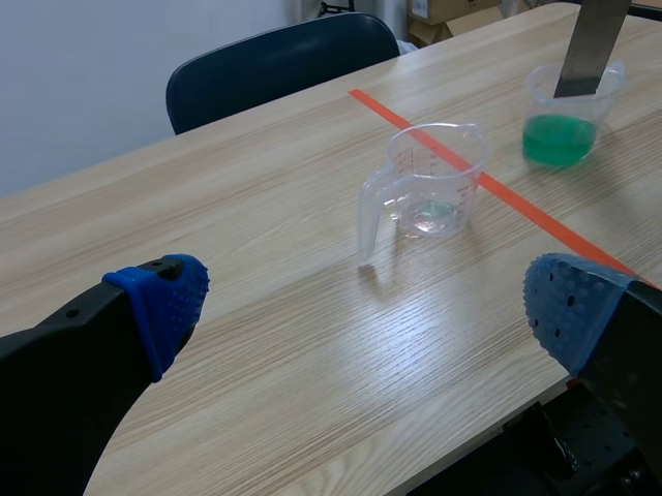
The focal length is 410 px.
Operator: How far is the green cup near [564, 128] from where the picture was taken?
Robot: roughly 17 inches
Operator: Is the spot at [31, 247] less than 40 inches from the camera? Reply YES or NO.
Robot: YES
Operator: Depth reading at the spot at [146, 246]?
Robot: roughly 19 inches
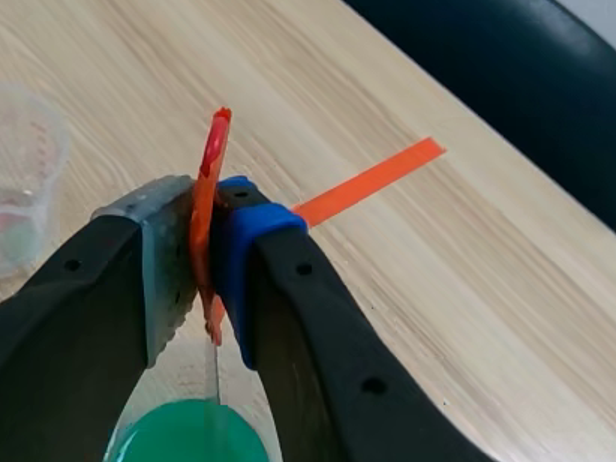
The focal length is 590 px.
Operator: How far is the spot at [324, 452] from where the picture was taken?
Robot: roughly 3 inches
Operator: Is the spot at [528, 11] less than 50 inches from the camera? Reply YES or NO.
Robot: YES
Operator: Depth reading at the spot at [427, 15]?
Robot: roughly 23 inches
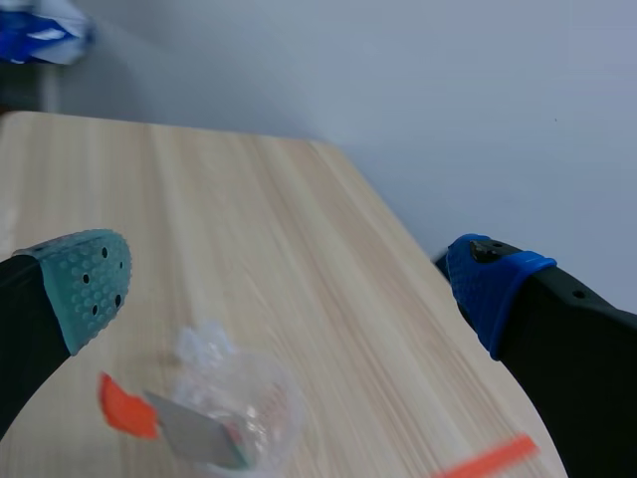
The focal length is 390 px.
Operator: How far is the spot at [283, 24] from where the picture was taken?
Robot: roughly 30 inches
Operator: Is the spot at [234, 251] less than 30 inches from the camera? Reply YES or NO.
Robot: YES
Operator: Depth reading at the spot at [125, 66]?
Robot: roughly 33 inches
